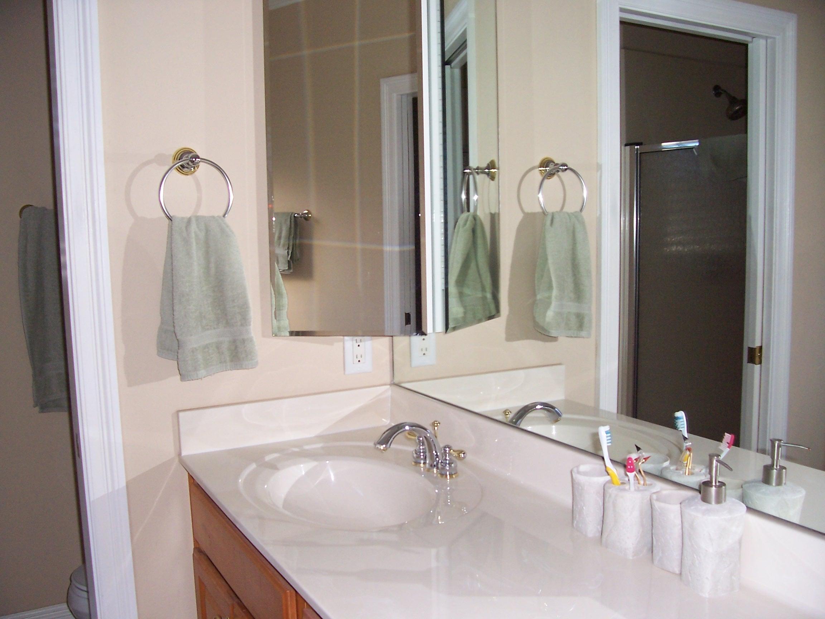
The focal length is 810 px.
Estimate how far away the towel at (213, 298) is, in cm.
177.9
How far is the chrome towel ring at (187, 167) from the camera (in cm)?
177.8
